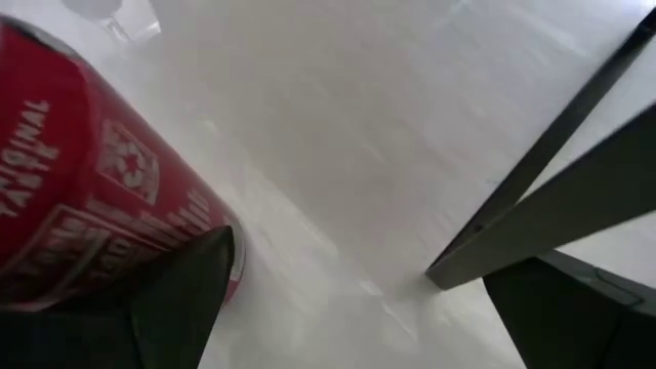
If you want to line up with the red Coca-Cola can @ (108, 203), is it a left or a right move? left
